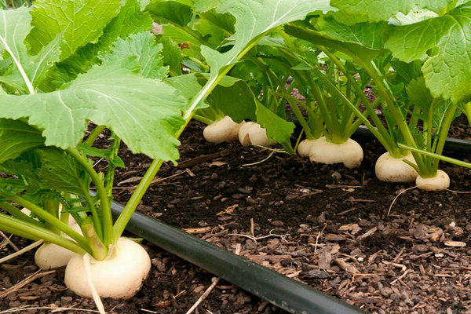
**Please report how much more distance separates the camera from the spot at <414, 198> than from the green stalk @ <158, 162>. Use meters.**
My estimate is 0.166 m.

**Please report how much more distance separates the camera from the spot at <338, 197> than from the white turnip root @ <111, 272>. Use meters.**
My estimate is 0.185 m.

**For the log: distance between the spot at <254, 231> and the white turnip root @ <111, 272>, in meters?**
Close to 0.181 m.

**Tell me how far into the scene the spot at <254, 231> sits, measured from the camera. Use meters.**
It's roughly 0.793 m from the lens.

